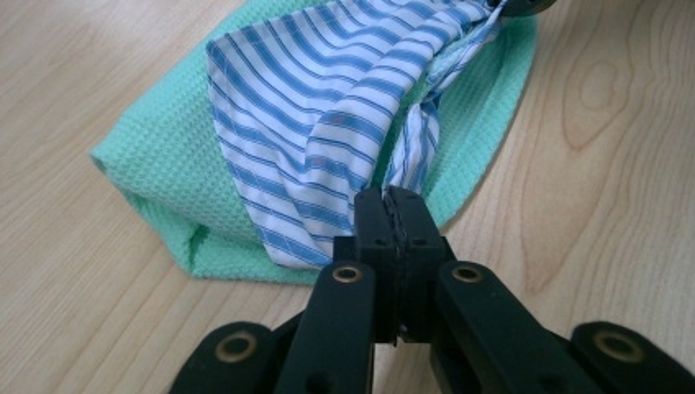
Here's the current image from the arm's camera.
<question>Point to a striped cloth.</question>
<answer>(x=320, y=122)</answer>
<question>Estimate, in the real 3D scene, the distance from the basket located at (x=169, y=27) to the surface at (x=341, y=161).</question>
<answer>I can't find the basket in this picture.</answer>
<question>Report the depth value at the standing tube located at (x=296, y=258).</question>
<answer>I don't see any standing tube in this image.</answer>
